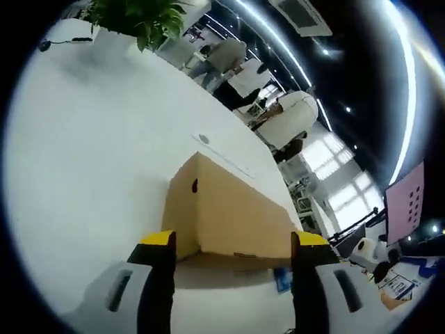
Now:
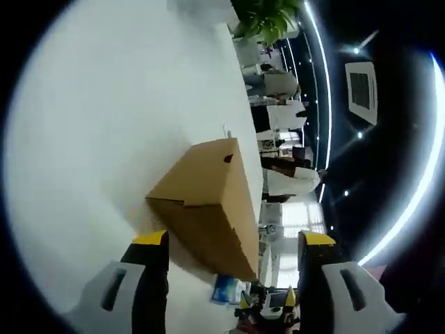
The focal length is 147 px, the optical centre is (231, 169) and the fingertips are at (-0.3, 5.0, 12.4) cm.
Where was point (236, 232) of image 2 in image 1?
[241, 253]
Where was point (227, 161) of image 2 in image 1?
[195, 191]
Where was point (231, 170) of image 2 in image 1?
[200, 197]
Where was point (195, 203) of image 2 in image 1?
[190, 253]
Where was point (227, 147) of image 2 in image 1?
[192, 172]
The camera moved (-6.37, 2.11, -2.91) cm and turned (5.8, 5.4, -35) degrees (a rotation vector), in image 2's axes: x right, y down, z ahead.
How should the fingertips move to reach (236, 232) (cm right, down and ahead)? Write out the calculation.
In image 1: (241, 253)
Lens distortion: too large to triangulate
Depth by eye ~ 15.7 cm
Right of the camera ~ 0.7 cm
Down from the camera ~ 7.2 cm
From the fingertips = (right, down, depth) - fingertips = (0.7, 7.2, 15.7) - (-0.3, 5.0, 12.4) = (1.0, 2.2, 3.3) cm
Between the fingers? no
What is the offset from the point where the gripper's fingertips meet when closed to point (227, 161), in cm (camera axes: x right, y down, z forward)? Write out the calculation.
In image 1: (195, 191)
Lens distortion: small
Without the rotation = (195, 191) rotated by (-5.8, -5.4, 35) degrees = (169, 176)
Disparity in x = 169 - 227 = -58 px
Pixels from centre = 169 - 231 = -62 px
Depth = (focal length * move right - pixels from centre * move ahead) / disparity = (147 * (-6.37) - (-62) * (-2.91)) / (-58) = (-936.39 - 180.42) / (-58) = -1116.81 / (-58) = 19.3 cm
Right of the camera = (x - centre x) * depth / focal length = (227 - 231) * 19.3 / 147 = -0.5 cm
Down from the camera = (y - centre y) * depth / focal length = (161 - 169) * 19.3 / 147 = -1.1 cm
From the fingertips = (right, down, depth) - fingertips = (-0.5, -1.1, 19.3) - (-0.3, 5.0, 12.4) = (-0.2, -6.1, 6.9) cm
Between the fingers? no
